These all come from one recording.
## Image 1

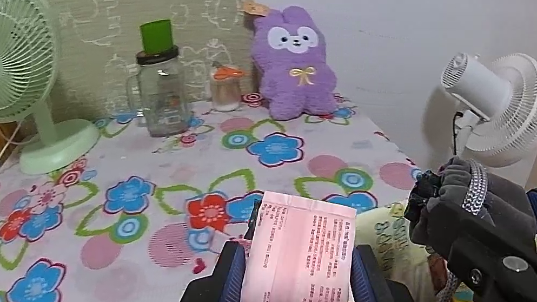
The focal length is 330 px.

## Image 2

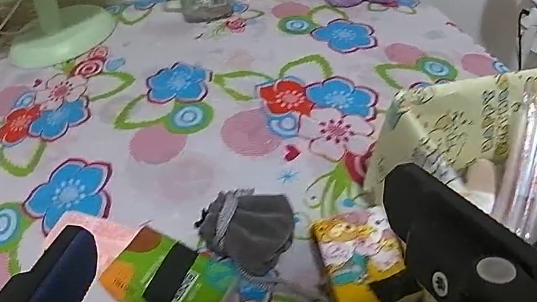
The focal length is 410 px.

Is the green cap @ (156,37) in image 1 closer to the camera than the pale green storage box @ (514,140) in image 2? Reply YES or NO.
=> NO.
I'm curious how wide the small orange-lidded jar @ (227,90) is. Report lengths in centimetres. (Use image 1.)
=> 5.9 centimetres.
